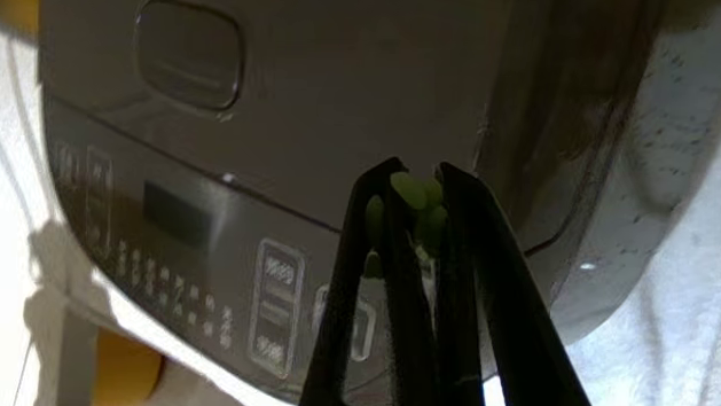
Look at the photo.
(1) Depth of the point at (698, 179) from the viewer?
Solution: 0.332 m
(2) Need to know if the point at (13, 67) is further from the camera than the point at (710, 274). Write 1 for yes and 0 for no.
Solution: 1
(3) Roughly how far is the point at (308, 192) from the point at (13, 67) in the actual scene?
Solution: 0.616 m
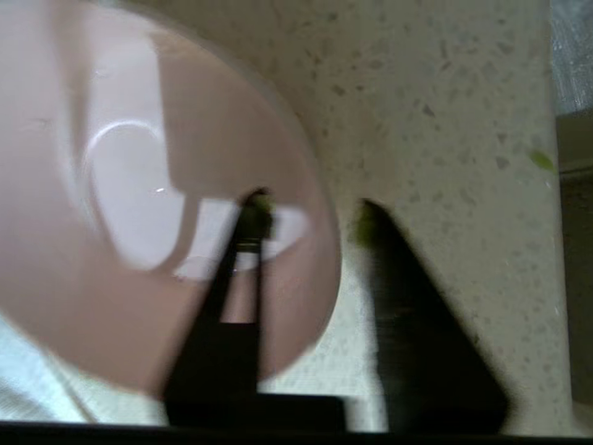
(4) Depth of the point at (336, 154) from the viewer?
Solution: 0.128 m
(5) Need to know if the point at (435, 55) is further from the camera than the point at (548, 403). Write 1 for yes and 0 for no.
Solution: 0
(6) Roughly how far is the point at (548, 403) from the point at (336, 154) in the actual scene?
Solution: 0.134 m
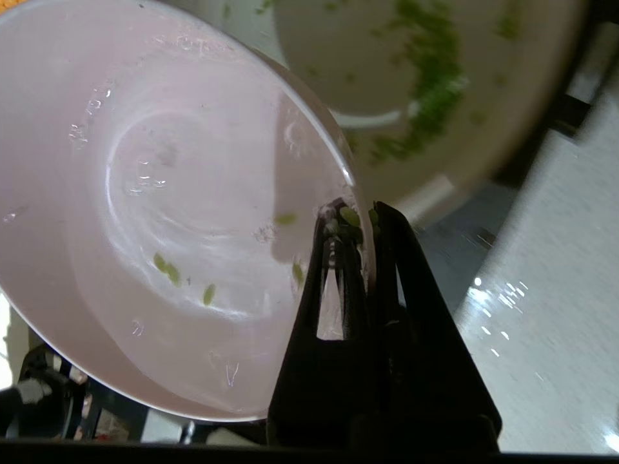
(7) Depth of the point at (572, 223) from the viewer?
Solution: 0.310 m
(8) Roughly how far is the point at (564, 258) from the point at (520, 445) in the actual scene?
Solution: 0.174 m
